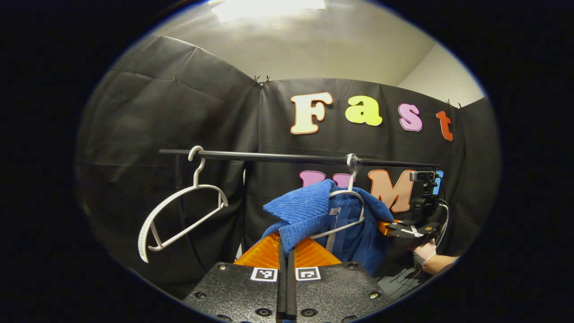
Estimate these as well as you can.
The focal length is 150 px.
In this image, the depth of the black rail seen at (291, 157) is roughly 27.3 centimetres.
In this photo, of point (353, 77) and point (228, 72), the more distant one is point (353, 77).
distance from point (201, 231) to the black rail seen at (291, 157) is roughly 61.4 centimetres
Of point (237, 202) and point (201, 231), the camera is closer to point (201, 231).
Looking through the camera, point (167, 154) is about 23.5 centimetres away.
